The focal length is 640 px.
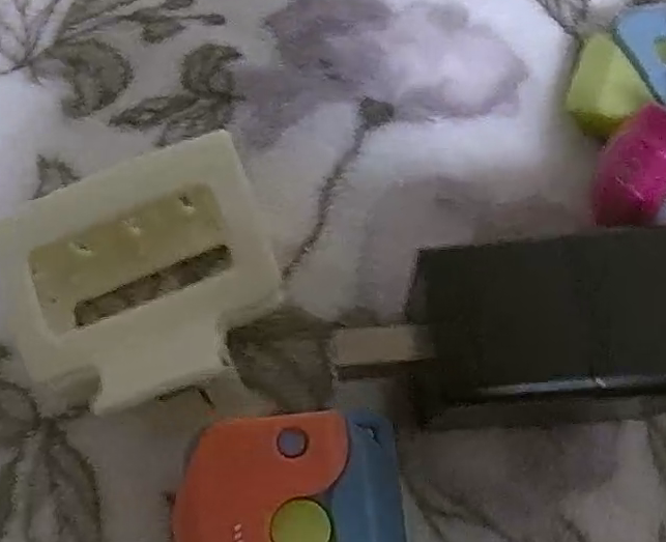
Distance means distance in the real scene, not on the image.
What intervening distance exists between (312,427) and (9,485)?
0.07 metres

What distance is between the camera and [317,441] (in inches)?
4.00

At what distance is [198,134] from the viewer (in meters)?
0.15

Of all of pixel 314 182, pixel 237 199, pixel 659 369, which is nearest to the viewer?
pixel 659 369

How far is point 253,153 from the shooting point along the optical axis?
0.15 metres

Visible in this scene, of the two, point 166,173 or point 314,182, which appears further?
point 314,182

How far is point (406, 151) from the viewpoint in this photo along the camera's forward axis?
0.15 meters

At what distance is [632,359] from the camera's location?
91 millimetres

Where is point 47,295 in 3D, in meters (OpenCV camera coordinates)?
(-0.054, 0.003, 0.112)

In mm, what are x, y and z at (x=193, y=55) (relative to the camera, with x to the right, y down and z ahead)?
(-35, -58, 159)

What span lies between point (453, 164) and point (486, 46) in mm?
41

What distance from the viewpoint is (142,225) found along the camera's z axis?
0.377 ft

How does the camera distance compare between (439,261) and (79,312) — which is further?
(79,312)

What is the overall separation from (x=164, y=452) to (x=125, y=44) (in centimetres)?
11.0

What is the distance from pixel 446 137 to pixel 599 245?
60 mm

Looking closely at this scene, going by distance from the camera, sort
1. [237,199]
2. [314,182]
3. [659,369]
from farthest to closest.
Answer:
[314,182]
[237,199]
[659,369]

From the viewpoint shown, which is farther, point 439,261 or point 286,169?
point 286,169

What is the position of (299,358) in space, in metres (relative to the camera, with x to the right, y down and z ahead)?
(-0.007, 0.018, 0.129)

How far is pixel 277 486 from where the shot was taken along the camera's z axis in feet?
0.32

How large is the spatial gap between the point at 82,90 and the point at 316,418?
11.1 centimetres

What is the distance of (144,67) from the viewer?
0.16 meters

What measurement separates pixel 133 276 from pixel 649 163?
0.10 meters

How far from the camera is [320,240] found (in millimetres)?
139
